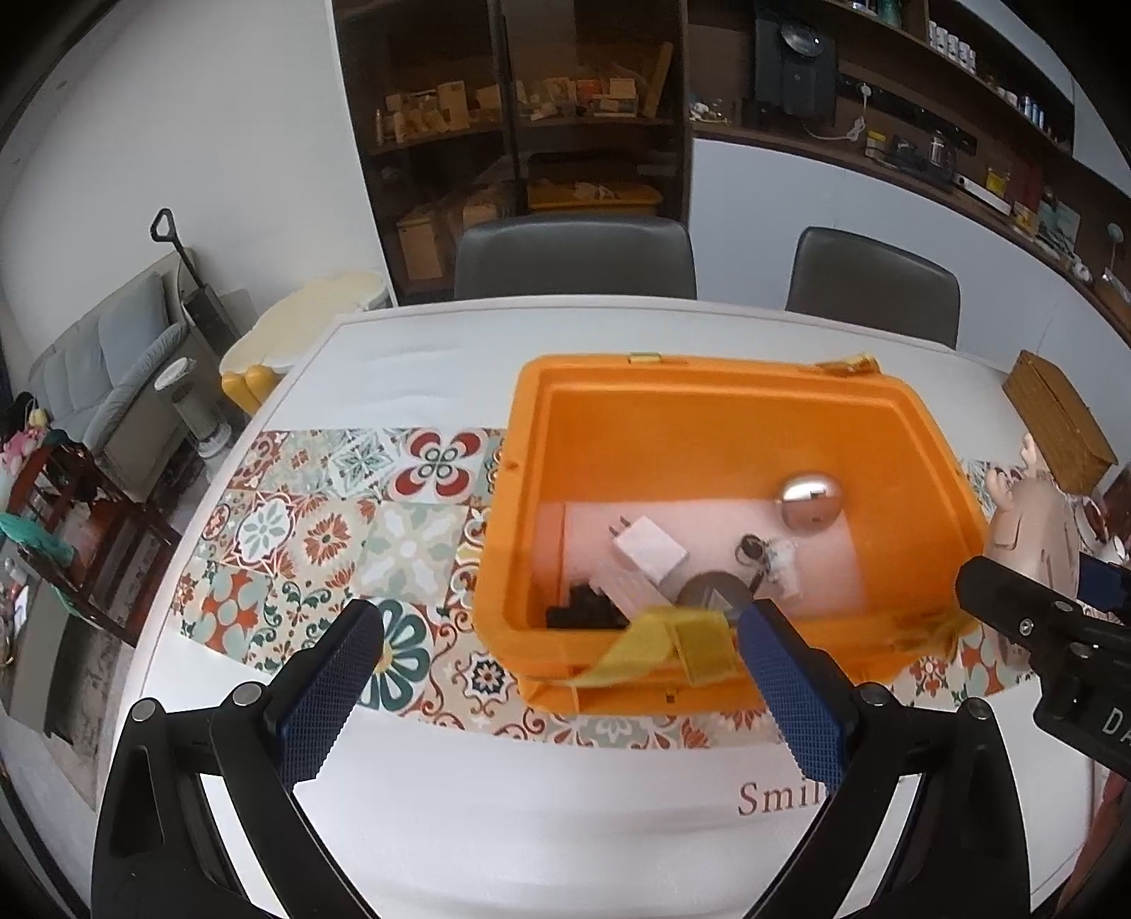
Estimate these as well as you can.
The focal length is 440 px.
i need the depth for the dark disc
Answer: Approx. 272 millimeters
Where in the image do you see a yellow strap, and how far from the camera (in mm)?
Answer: x=665, y=647, 150 millimeters
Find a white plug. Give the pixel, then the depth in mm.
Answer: x=651, y=552, 304 millimeters
